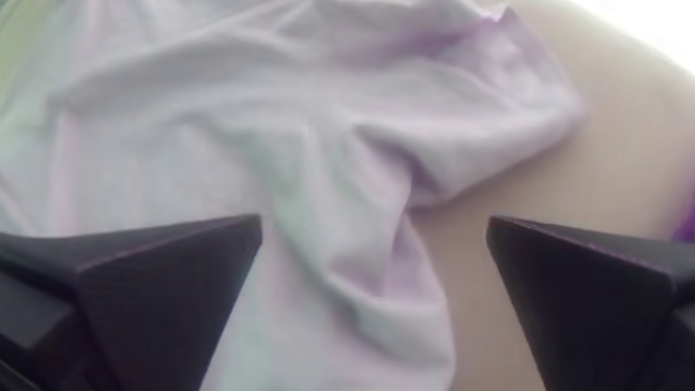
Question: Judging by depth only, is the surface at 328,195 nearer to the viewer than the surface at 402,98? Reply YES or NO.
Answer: YES.

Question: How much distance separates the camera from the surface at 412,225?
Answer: About 20.9 cm.

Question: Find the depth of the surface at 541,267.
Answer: About 7.9 cm.

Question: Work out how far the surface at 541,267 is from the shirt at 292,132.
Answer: About 16.4 cm.

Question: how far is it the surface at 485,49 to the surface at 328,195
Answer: About 14.7 cm.

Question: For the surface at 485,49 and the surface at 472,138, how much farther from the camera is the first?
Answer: About 4.2 cm.

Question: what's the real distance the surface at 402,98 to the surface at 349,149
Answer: About 6.4 cm.

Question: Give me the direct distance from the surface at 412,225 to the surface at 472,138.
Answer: About 6.0 cm.

